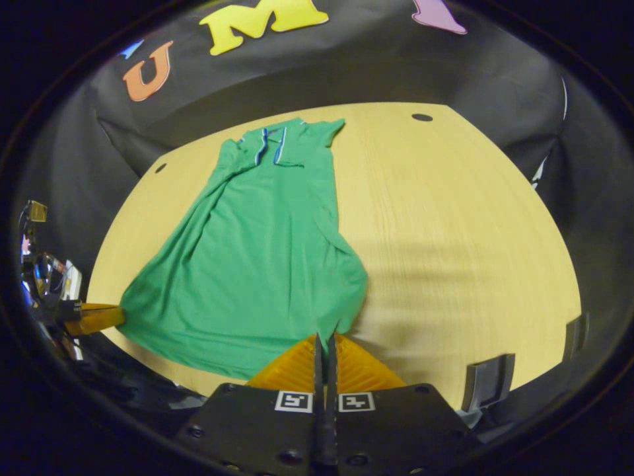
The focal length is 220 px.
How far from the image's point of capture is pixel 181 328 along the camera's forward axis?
0.706ft

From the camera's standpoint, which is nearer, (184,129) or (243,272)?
(243,272)

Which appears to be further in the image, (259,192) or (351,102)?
(351,102)

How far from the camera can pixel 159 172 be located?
54.7 centimetres

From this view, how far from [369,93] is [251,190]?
476 mm

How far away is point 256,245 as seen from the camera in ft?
0.885

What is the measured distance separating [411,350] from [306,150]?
388 millimetres

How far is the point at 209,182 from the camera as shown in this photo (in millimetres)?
369

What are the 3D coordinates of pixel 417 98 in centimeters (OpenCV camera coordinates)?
(29.1, -47.9, 44.5)

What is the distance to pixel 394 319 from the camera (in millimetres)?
187

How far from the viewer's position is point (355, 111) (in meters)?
0.464

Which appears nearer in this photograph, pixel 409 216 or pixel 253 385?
pixel 253 385

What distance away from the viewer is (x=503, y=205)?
0.223 meters

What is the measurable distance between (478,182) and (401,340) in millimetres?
291

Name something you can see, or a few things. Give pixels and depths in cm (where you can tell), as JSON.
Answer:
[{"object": "grey bracket", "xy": [489, 383]}, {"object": "table", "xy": [466, 232], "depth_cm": 21.9}, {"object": "shirt", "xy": [260, 252], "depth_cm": 26.3}, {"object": "collar", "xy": [268, 136], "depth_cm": 43.8}]

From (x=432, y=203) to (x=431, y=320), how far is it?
0.570 feet

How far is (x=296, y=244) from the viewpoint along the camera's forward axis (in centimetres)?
25.9

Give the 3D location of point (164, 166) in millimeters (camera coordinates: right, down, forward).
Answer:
(-555, -296, 570)
